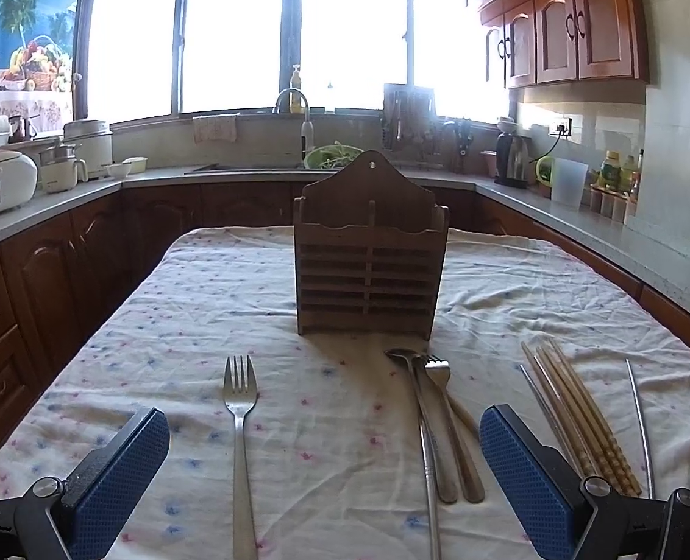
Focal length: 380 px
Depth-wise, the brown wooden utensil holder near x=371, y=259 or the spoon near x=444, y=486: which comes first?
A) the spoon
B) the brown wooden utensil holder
A
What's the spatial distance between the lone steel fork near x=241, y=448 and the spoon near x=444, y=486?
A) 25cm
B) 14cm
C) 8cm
B
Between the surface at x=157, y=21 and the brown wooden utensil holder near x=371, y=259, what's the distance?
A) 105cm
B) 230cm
B
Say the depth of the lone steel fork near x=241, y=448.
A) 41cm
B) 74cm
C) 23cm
C
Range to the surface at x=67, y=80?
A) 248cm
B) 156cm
B
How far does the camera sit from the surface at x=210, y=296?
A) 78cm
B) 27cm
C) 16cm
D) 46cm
D
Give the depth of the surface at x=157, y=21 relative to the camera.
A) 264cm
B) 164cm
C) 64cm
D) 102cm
B
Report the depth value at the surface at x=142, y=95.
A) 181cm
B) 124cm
A
